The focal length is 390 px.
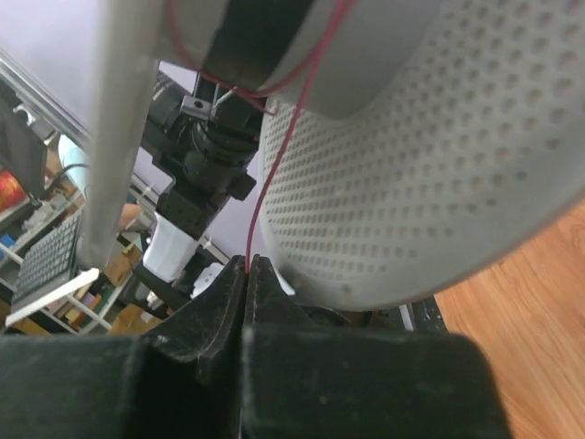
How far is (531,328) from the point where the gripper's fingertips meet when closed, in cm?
35.9

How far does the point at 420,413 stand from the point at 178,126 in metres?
0.327

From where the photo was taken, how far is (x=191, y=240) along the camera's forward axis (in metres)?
0.460

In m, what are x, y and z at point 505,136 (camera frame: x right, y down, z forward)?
(0.042, -0.016, 0.080)

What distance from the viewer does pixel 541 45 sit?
0.076m

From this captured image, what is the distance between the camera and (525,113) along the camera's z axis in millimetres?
77

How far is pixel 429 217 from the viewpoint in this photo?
0.308 ft

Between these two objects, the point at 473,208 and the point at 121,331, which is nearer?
the point at 473,208

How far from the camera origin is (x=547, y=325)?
38.5 centimetres

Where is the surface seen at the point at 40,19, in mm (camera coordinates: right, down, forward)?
(-414, -329, 607)

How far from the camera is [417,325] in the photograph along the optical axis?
1.682ft

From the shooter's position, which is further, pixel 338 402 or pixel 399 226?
pixel 399 226

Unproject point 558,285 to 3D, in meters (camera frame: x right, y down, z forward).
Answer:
(0.261, 0.065, 0.405)

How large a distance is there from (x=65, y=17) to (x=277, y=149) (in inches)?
24.88

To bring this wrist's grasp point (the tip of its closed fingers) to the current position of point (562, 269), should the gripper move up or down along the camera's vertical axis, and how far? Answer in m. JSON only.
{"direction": "down", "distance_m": 0.033}

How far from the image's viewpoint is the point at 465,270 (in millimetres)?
83

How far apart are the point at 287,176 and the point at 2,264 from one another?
15.281ft

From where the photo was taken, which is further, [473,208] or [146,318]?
[146,318]

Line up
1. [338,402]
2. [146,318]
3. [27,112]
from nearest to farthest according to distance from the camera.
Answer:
[338,402], [27,112], [146,318]

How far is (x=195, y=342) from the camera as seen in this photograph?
0.228 ft

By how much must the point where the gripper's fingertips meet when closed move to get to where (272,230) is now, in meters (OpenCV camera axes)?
(0.010, -0.013, 0.009)

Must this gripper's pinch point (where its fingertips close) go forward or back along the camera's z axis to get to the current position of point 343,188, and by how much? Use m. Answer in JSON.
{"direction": "back", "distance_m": 0.022}

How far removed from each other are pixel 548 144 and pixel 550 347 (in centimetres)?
37.3

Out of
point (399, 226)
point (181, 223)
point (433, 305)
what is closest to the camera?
point (399, 226)

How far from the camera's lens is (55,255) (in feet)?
2.357

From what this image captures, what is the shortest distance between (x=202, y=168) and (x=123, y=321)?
3.341 meters

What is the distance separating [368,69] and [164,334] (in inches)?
3.44
